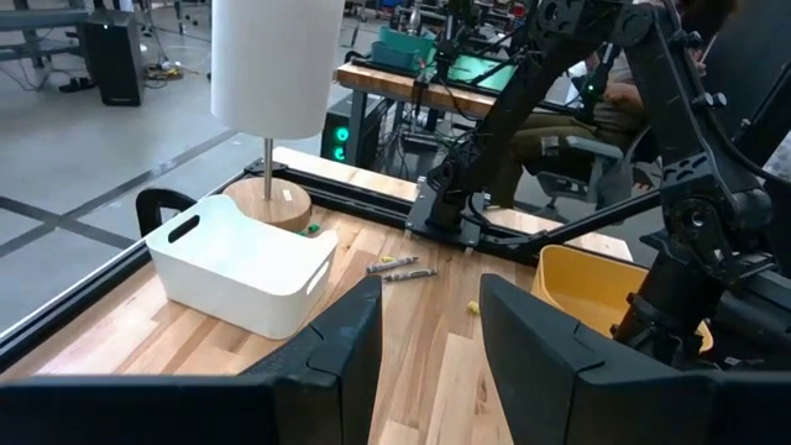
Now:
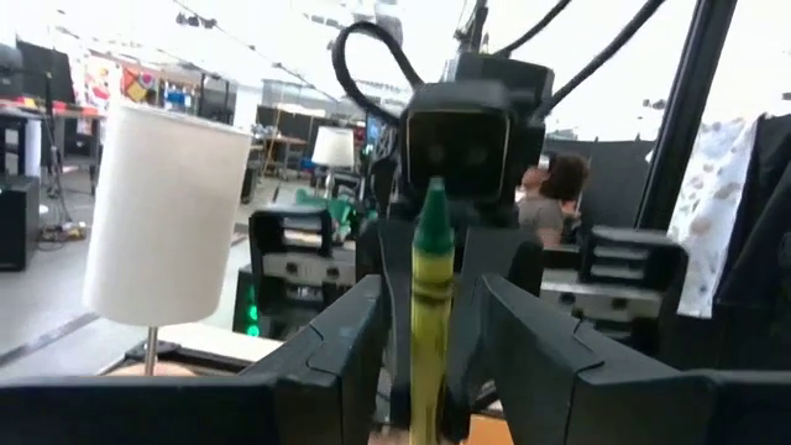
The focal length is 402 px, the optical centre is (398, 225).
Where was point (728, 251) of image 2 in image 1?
out of view
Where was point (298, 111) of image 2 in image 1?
out of view
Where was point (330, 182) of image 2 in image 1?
[415, 19]
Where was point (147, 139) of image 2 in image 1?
out of view
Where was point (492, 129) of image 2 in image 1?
moved
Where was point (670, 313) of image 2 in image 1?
moved
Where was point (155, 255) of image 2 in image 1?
[268, 74]
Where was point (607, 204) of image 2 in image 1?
[744, 57]
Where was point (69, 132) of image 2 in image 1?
out of view
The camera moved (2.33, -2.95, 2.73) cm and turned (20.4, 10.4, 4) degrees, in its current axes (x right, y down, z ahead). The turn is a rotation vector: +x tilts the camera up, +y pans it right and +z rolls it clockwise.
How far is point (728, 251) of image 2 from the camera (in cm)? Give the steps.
Match in image 1: out of view, so can't triangulate
Depth: about 190.6 cm
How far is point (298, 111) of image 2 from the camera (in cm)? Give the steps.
Match in image 1: out of view, so can't triangulate
Depth: about 553.1 cm
